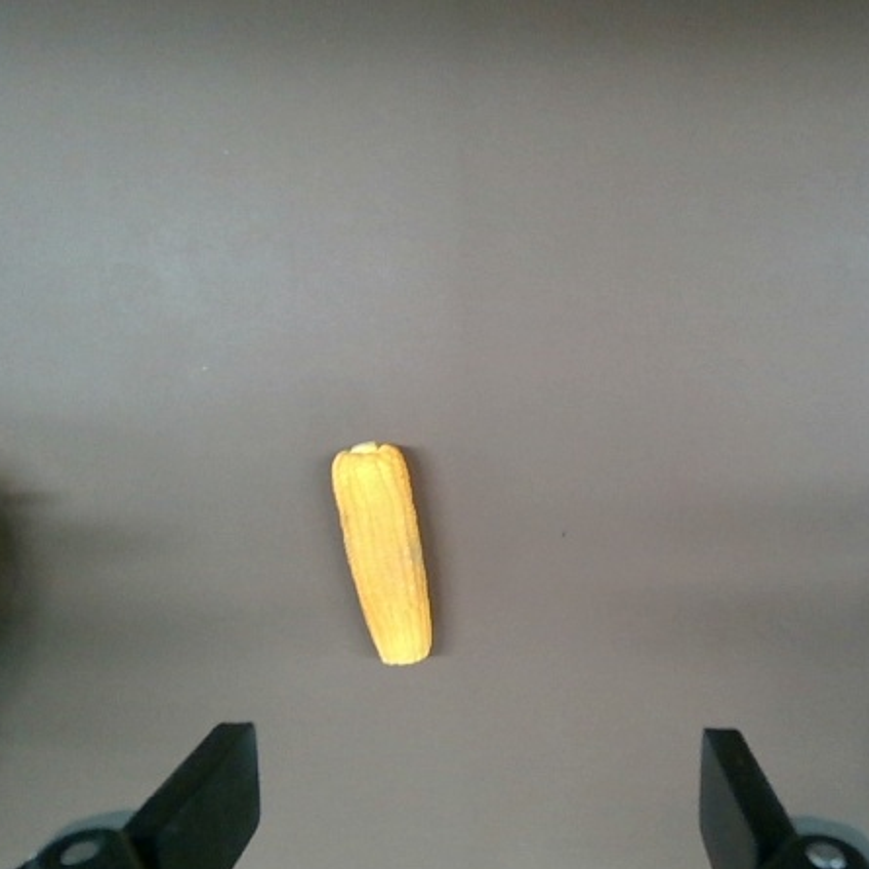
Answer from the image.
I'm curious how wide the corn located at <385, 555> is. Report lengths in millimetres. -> 50 mm.
